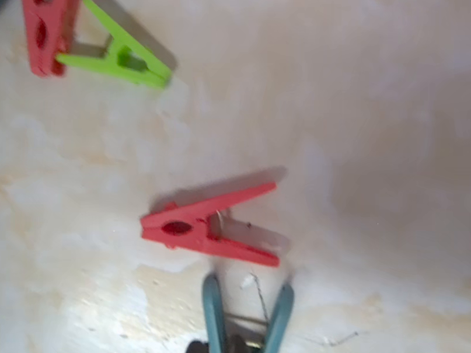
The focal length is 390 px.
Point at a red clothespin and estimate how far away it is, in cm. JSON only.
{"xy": [49, 16], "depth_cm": 16.7}
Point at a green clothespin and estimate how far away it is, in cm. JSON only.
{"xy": [126, 60], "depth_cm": 17.1}
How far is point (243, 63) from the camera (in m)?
0.168
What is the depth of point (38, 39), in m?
0.169
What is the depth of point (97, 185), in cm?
17.5
